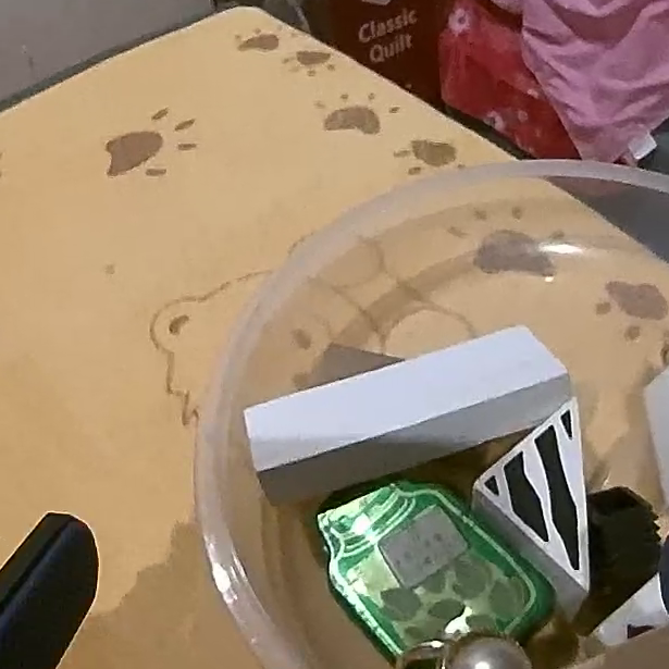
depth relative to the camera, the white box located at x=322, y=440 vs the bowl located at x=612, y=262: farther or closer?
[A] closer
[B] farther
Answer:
A
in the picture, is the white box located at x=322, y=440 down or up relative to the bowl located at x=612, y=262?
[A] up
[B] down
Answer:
B
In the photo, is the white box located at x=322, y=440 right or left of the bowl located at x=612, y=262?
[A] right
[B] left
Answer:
B
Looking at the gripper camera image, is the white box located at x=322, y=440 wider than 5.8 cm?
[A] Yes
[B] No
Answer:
B
